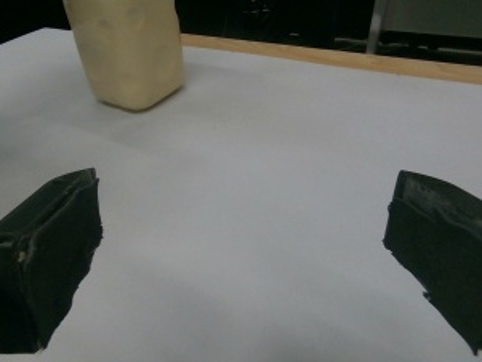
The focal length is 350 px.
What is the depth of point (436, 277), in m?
0.07
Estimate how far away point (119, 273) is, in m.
0.20
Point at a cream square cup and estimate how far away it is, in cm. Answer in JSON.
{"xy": [127, 45], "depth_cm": 30.6}
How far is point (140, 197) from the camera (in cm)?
25.3
